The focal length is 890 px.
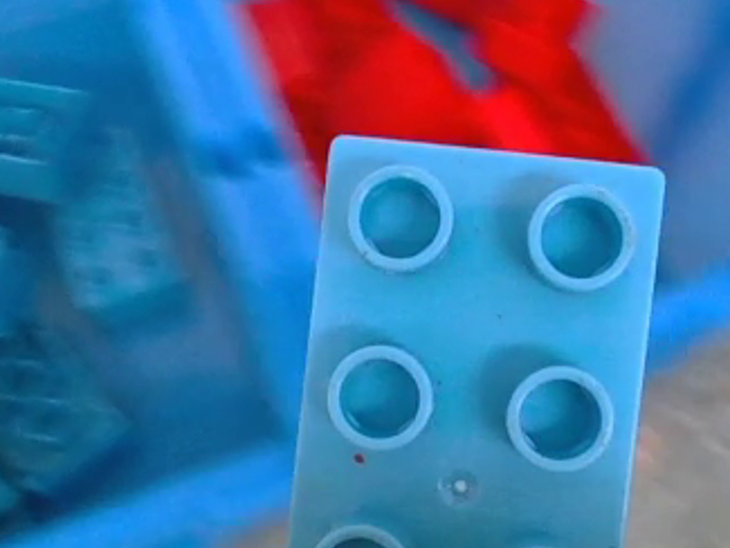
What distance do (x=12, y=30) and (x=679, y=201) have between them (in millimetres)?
260

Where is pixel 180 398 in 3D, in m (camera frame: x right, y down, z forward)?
(-0.060, 0.041, 0.294)

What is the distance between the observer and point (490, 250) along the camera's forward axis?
8.2 centimetres

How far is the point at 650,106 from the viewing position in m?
0.299

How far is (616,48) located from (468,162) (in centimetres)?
24.8

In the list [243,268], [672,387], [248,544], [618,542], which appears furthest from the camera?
[672,387]

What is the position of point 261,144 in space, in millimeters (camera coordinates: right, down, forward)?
(-24, -30, 209)

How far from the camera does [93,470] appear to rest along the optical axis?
0.275m

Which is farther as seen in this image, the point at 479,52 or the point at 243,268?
the point at 479,52

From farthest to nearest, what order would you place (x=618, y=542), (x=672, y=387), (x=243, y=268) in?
(x=672, y=387), (x=243, y=268), (x=618, y=542)

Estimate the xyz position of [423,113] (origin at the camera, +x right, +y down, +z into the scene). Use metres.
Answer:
(0.019, -0.052, 0.291)

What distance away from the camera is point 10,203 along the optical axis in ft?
1.000

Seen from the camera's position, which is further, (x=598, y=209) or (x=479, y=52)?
(x=479, y=52)

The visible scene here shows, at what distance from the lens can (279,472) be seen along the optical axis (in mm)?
232

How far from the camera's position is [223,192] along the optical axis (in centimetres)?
20.3

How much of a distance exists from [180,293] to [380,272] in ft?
0.751

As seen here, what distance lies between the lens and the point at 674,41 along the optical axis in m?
0.275

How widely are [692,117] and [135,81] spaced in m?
0.205

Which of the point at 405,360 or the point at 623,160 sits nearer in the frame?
the point at 405,360

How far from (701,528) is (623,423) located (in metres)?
0.231

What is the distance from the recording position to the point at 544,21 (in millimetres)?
314

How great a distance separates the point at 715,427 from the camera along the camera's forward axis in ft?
0.971

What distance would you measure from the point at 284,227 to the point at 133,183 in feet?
0.402
